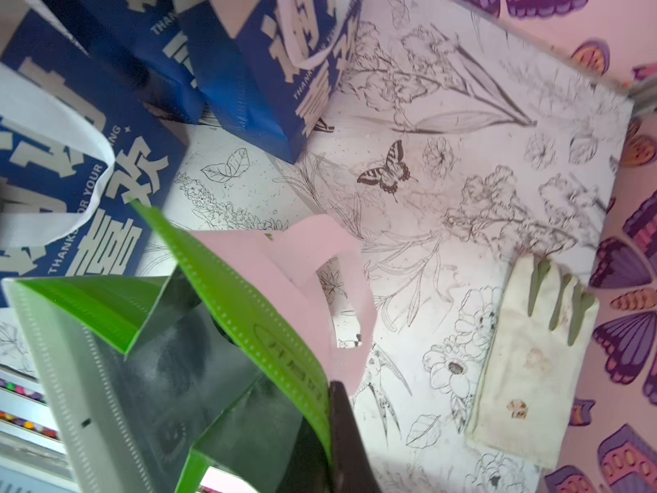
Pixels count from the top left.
- How broad is the stained white glove in metres?
- It measures about 0.137 metres.
- Compare the stained white glove with the bag at (269, 76): which one is closer to the camera?
- The bag, it seems.
